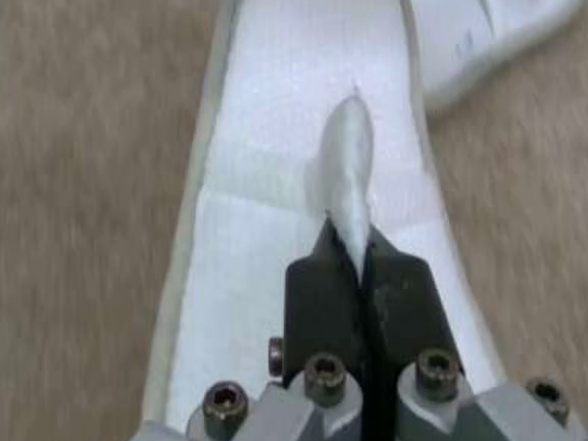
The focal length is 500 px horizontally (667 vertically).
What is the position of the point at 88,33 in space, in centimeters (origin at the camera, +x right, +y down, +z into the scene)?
(-12.4, -8.4, 30.5)

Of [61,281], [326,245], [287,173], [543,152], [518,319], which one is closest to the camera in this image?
[326,245]

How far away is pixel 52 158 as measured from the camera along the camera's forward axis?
256 mm

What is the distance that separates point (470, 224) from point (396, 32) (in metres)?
0.113

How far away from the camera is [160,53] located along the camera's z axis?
0.311m

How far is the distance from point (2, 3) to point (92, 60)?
0.061 meters

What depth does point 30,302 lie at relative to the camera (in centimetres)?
21.7

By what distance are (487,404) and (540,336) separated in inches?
8.65

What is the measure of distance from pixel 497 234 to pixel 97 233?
0.226 m

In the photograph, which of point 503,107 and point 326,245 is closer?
point 326,245

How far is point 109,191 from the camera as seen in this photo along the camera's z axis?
0.834ft

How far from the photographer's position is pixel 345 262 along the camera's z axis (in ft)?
0.408

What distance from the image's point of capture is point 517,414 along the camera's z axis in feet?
0.246

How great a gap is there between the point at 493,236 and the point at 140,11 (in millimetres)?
246

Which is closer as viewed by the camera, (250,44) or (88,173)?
(250,44)

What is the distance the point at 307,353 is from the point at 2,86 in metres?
0.245

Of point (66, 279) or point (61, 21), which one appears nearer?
point (66, 279)

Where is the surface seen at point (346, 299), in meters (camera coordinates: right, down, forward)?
(0.012, 0.014, 0.112)

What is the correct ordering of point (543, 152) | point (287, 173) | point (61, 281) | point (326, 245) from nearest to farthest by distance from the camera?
1. point (326, 245)
2. point (287, 173)
3. point (61, 281)
4. point (543, 152)

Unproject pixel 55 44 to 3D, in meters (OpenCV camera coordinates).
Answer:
(-0.138, -0.077, 0.294)

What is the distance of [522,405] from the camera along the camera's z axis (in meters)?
0.076

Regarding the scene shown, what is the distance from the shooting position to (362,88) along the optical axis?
0.204 m

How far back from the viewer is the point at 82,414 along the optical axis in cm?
19.8
